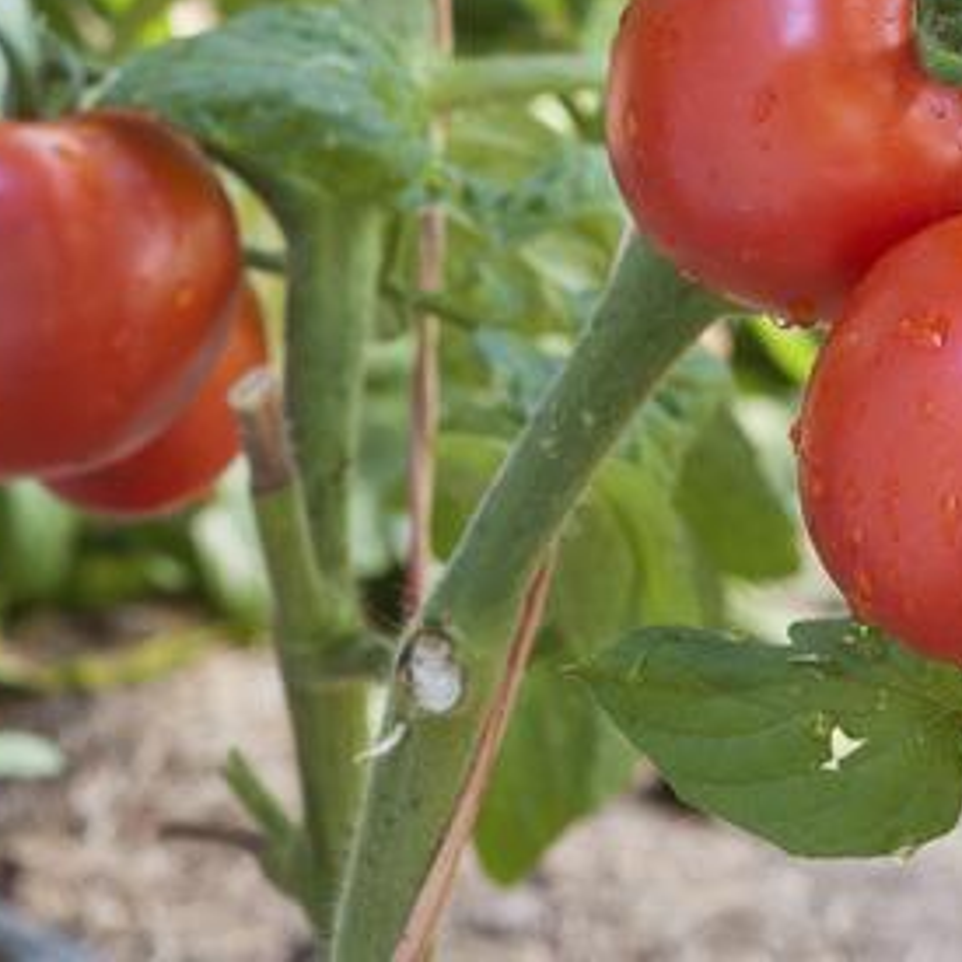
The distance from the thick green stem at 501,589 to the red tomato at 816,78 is 15 cm.
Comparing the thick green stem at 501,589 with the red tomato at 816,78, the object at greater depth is the thick green stem.
